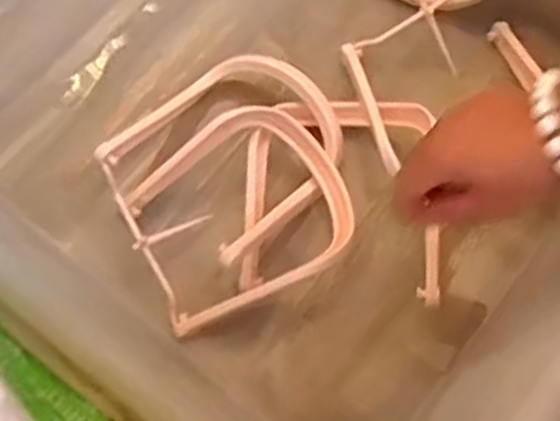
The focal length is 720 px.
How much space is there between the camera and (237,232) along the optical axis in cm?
65.3

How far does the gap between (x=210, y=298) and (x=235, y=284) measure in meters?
0.026

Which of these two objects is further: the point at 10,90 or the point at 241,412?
the point at 10,90

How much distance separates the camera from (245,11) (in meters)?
0.761

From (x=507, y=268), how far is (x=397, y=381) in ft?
0.425

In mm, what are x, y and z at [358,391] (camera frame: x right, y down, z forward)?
(66, 151, 597)

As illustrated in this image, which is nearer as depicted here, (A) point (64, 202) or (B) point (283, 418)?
(B) point (283, 418)

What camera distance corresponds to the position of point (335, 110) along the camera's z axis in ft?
2.202

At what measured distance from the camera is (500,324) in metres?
0.547

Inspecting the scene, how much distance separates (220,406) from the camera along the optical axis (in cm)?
59.3

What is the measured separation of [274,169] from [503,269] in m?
0.222

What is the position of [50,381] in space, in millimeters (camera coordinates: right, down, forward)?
(-133, 99, 411)

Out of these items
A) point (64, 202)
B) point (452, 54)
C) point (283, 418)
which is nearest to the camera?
point (283, 418)

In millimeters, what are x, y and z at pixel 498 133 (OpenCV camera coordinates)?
(128, -45, 423)

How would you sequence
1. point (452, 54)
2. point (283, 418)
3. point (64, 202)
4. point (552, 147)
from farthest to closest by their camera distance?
1. point (452, 54)
2. point (64, 202)
3. point (283, 418)
4. point (552, 147)

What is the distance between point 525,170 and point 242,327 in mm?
307

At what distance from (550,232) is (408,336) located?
142 millimetres

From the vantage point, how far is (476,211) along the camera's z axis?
1.472 ft

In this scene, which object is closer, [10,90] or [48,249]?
[48,249]

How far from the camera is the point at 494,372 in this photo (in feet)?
1.582

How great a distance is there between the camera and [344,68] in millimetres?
698

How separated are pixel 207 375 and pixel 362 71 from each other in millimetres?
317

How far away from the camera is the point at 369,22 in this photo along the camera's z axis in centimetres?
75.1
